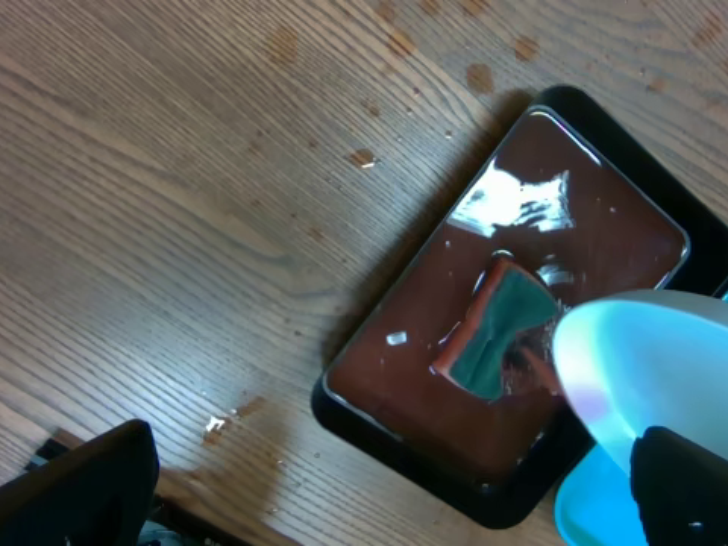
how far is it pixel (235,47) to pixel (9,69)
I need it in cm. 13.4
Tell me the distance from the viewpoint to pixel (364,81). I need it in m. 0.322
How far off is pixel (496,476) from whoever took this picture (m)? 0.381
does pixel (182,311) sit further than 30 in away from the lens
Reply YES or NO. NO
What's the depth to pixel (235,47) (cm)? 31.4
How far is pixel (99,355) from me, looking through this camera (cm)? 34.5
